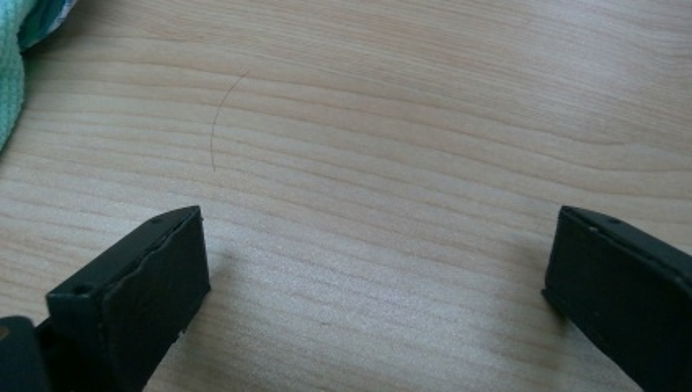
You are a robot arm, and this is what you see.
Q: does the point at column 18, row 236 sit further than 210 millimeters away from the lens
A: no
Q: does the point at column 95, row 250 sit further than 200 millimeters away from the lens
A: no
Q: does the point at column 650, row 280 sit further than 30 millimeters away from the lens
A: yes
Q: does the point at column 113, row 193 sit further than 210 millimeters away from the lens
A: no
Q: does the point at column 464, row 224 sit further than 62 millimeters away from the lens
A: yes
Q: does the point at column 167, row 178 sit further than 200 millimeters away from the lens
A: no
